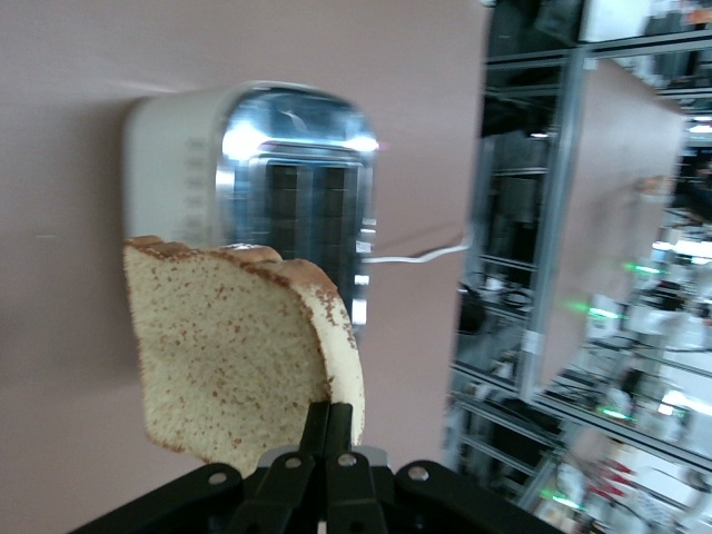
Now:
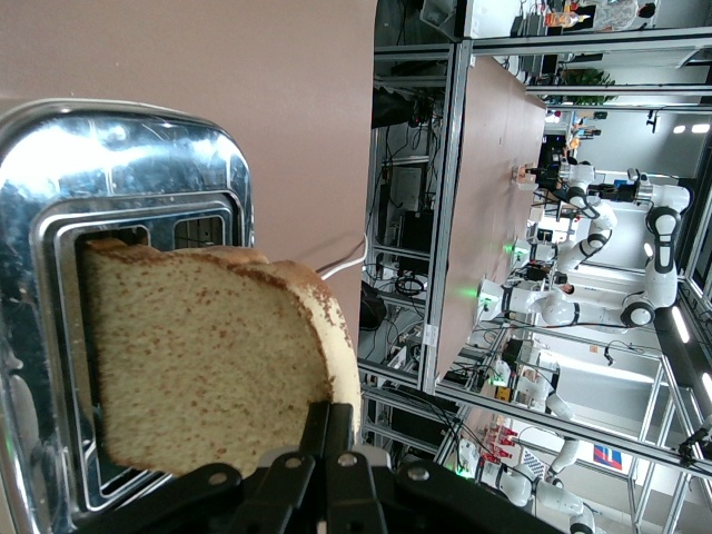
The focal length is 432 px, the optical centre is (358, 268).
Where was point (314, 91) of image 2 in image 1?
[424, 94]
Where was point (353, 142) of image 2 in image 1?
[458, 140]
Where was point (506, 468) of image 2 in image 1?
[615, 504]
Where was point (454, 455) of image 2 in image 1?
[552, 479]
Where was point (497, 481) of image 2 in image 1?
[605, 516]
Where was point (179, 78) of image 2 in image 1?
[317, 82]
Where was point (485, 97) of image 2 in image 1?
[606, 102]
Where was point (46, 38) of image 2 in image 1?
[235, 55]
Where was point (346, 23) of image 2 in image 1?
[456, 34]
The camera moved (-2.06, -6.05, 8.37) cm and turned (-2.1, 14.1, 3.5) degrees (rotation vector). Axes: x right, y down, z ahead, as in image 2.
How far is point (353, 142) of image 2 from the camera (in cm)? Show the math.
Same point in image 1: (458, 140)
Lens distortion: small
Without the rotation = (458, 140) rotated by (2.1, -14.1, -3.5) degrees = (342, 123)
Disparity in y = 123 - 142 = -19 px
Pixels from centre = 123 - 268 = -145 px
Depth = (focal length * move down - pixels from centre * move ahead) / disparity = (432 * (-6.05) - (-145) * 8.37) / (-19) = (-2613.6 - (-1213.65)) / (-19) = -1399.95 / (-19) = 73.7 cm
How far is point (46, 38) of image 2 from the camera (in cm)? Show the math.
Same point in image 1: (235, 55)
Lens distortion: small
Without the rotation = (235, 55) rotated by (2.1, -14.1, -3.5) degrees = (89, 21)
Disparity in x = 89 - 46 = 43 px
Pixels from centre = 89 - 358 = -269 px
Depth = (focal length * move right - pixels from centre * move ahead) / disparity = (432 * (-2.06) - (-269) * 8.37) / 43 = (-889.92 - (-2251.53)) / 43 = 1361.61 / 43 = 31.7 cm
